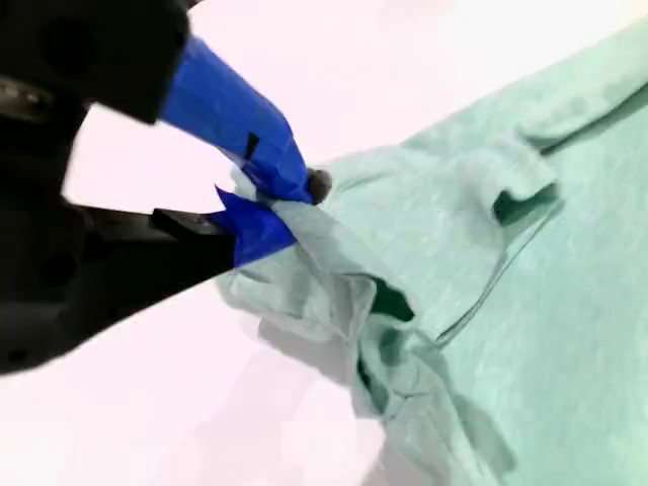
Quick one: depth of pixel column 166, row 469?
19.3 centimetres
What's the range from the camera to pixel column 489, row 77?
17.8 centimetres
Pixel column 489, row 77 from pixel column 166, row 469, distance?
22.7 centimetres
